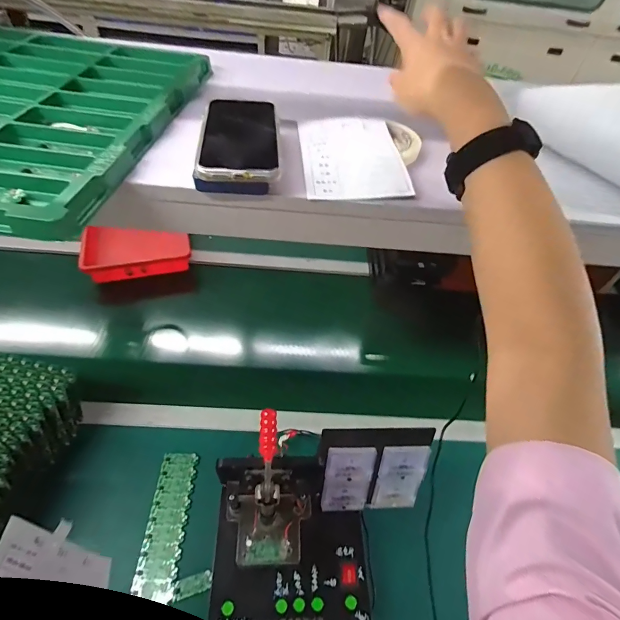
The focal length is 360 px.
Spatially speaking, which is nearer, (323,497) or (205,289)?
(323,497)

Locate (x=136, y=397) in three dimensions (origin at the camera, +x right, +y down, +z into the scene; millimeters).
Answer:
(-321, 161, 670)

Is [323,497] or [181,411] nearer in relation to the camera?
[323,497]

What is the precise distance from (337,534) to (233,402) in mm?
323

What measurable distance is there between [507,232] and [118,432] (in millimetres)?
681

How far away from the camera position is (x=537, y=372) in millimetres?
232

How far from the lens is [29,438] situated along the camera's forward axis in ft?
1.729

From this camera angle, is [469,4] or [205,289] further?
[469,4]

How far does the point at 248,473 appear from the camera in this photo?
42.1cm

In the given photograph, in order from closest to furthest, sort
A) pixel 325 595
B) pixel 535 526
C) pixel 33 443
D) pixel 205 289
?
pixel 535 526 → pixel 325 595 → pixel 33 443 → pixel 205 289

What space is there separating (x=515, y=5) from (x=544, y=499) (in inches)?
103.86

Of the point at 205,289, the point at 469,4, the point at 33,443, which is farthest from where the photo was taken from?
the point at 469,4

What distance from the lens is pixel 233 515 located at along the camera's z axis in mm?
479

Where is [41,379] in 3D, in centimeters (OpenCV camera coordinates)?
(-41.4, 10.7, 55.9)

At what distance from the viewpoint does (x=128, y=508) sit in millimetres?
633

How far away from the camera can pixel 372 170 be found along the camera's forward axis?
376 mm

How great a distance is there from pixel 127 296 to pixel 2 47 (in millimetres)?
534

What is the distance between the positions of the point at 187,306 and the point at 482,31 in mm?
2292

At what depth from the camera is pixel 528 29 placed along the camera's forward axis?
2.032 meters

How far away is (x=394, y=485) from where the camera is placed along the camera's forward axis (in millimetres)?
524

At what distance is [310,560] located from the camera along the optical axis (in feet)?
1.673

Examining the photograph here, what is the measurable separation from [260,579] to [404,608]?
0.204 meters

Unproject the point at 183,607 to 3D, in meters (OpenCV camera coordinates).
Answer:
(-0.176, 0.415, 0.505)
